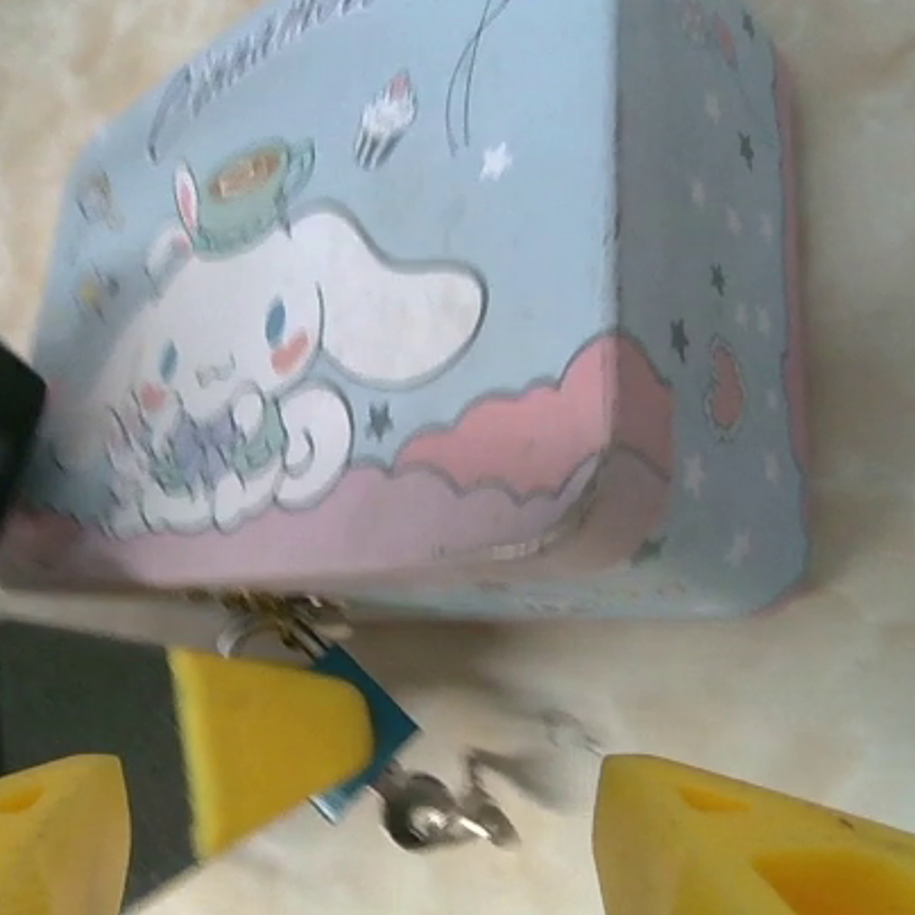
I need to center on the pastel cartoon tin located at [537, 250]. Shift left or right?
Options: right | left
right
Euclidean distance, fingertips → the padlock?
Options: 4.5cm | 7.9cm | 14.2cm
7.9cm
Up or down in my own frame, to aim at the pastel cartoon tin?
Options: down | up
up
